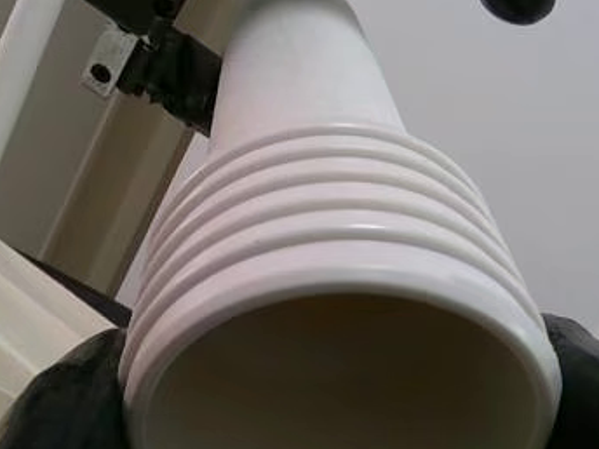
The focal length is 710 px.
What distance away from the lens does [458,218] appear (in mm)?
74

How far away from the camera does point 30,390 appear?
0.231ft

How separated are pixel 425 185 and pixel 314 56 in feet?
0.220

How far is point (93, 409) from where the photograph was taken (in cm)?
6.7

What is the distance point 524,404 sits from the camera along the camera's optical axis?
7.3 centimetres

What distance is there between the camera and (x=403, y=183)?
75 mm

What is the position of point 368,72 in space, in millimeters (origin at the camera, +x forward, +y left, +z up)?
(137, -13, 29)

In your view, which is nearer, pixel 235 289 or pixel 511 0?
pixel 235 289

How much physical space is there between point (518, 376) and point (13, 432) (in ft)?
0.168

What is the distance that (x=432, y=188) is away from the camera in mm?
76

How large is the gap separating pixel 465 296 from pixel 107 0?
0.117 m

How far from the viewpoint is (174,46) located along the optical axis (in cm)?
18.7

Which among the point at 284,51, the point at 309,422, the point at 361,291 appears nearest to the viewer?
the point at 361,291

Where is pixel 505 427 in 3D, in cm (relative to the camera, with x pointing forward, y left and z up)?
(7.7, -2.3, -2.2)

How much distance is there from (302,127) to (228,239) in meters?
0.017

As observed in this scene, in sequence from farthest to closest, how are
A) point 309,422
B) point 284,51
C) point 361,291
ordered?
point 284,51 → point 309,422 → point 361,291

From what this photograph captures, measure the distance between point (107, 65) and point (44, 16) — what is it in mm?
414

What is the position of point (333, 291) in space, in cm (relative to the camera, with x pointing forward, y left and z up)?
(6.2, -0.3, -0.6)

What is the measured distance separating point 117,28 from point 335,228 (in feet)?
0.412

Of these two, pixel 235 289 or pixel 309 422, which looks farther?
pixel 309 422

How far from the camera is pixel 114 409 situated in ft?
0.231

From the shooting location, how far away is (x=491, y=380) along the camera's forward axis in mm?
78
